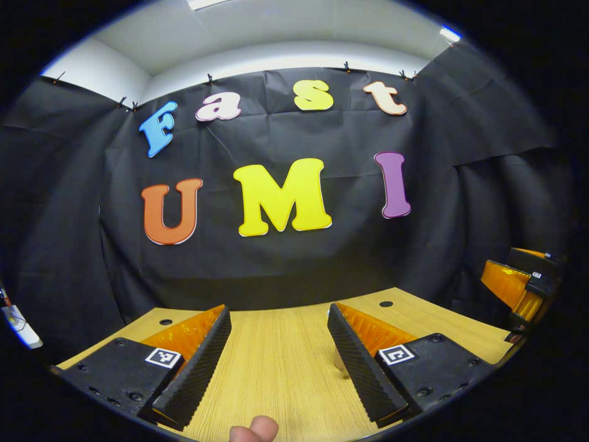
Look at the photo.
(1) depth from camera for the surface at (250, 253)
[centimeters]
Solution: The depth of the surface at (250, 253) is 48.4 cm.
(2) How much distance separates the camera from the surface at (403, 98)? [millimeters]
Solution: The camera sees the surface at (403, 98) at a depth of 474 mm.
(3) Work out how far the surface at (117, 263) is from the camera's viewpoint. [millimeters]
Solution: In this image, the depth of the surface at (117, 263) is roughly 466 mm.
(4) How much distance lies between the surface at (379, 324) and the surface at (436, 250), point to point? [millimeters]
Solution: From the surface at (379, 324) to the surface at (436, 250) it is 555 mm.
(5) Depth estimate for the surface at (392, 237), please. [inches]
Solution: Measured from the camera, the surface at (392, 237) is 20.5 in away.
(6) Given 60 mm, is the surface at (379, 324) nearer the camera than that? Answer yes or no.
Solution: No.
